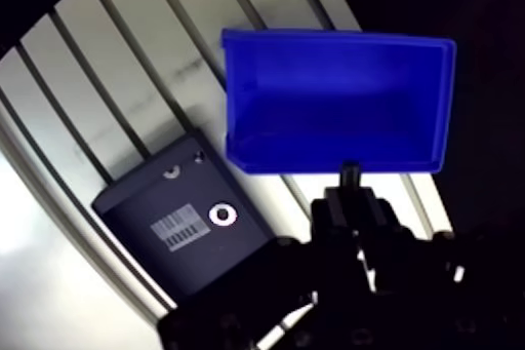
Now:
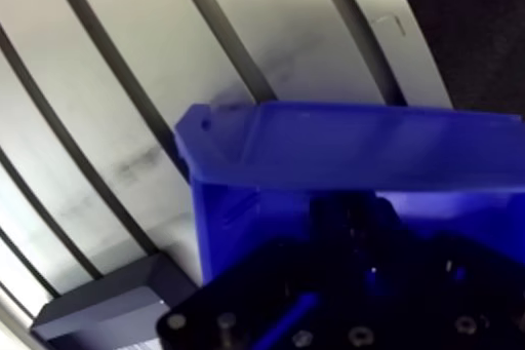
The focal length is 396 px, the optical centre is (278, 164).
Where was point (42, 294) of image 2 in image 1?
[99, 183]
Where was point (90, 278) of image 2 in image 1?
[141, 160]
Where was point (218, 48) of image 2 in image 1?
[236, 3]
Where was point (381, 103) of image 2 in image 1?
[322, 29]
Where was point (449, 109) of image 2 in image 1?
[360, 31]
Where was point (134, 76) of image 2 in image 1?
[189, 19]
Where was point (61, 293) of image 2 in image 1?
[115, 179]
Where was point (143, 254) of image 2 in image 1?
[183, 132]
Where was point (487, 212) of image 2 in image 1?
[395, 95]
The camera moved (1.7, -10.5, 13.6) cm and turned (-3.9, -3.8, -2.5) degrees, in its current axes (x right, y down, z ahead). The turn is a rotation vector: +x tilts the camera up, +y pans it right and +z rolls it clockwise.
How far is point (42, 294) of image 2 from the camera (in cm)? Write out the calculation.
In image 1: (99, 183)
Lens distortion: too large to triangulate
Depth by eye: about 23.6 cm
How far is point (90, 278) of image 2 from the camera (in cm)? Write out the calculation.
In image 1: (141, 160)
Lens distortion: too large to triangulate
Depth by eye: about 22.3 cm
